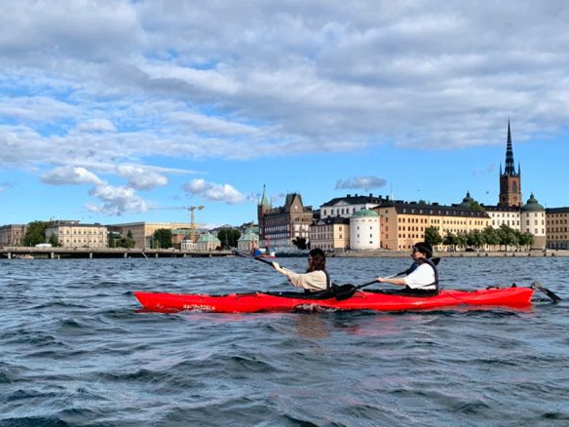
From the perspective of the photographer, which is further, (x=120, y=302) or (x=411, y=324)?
(x=120, y=302)

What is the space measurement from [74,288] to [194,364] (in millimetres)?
22579

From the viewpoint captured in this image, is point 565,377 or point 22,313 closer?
point 565,377

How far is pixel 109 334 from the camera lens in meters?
12.7

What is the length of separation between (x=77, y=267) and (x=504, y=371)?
72.2 meters

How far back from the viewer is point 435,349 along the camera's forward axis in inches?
423

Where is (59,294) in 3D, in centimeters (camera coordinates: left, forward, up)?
(892, 2513, -324)

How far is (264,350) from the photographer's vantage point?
10.6m

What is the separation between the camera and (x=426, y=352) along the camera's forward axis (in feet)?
34.3

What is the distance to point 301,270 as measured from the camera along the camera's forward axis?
231 feet

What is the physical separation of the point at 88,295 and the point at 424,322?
14725mm

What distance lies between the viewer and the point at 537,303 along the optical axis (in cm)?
1913

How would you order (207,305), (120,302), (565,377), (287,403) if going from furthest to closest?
(120,302) → (207,305) → (565,377) → (287,403)

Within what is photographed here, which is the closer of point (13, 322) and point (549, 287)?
point (13, 322)

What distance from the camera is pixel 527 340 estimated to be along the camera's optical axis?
12.0 m

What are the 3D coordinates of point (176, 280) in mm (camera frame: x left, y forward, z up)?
(6721, 39920, -4177)

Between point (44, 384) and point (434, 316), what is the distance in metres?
9.78

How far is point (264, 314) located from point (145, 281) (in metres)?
24.0

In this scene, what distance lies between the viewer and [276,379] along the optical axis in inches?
331

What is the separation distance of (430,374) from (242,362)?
2.70 metres

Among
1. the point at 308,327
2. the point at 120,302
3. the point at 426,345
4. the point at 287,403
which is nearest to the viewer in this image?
the point at 287,403

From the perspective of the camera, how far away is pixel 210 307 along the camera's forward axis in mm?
15755

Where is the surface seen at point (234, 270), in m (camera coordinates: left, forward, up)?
(5.12, 65.42, -5.82)
